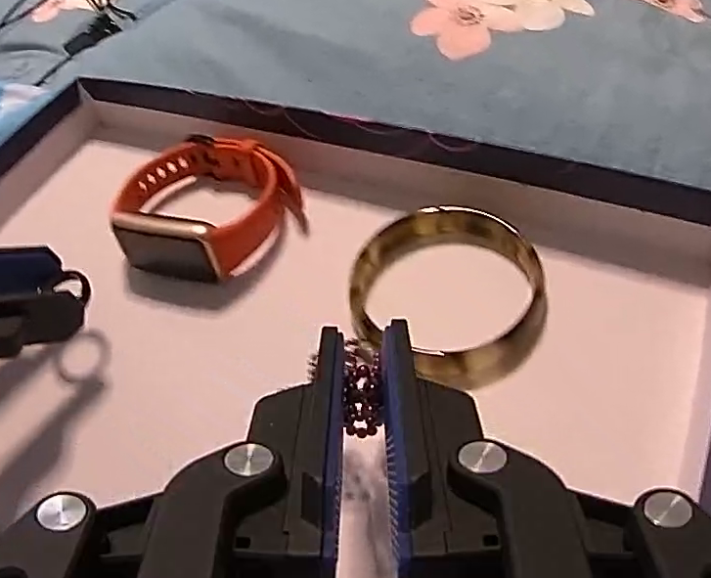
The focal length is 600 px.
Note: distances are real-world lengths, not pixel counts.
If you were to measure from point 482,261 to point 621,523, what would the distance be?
0.435 feet

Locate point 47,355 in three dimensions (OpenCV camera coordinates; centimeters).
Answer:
(-11.3, 2.8, 20.0)

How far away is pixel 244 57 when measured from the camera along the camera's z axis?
16.74 inches

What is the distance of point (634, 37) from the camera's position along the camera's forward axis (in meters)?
0.373

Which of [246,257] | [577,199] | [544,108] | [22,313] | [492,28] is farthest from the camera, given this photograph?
[492,28]

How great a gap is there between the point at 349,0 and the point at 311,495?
1.375ft

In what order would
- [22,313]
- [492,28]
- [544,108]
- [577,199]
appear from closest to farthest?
[22,313] → [577,199] → [544,108] → [492,28]

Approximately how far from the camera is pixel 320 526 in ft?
0.239

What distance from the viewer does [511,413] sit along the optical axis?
0.539 ft

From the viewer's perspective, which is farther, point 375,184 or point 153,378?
point 375,184

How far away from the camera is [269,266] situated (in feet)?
0.691

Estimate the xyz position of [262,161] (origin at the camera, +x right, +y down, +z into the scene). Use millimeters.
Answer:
(-35, -47, 221)

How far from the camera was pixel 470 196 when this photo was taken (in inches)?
7.96

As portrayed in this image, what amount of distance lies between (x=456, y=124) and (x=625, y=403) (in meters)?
0.246

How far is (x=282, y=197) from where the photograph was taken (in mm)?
219

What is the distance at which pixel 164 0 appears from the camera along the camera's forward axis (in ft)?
1.721

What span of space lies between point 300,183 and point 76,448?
0.425ft

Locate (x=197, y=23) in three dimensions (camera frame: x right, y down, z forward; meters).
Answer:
(-0.134, -0.217, 0.453)

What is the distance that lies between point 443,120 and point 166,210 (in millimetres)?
201

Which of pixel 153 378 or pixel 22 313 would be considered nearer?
pixel 22 313

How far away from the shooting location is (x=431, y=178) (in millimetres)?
206

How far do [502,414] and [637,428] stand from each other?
0.129 ft

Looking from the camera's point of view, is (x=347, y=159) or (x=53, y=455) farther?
(x=347, y=159)
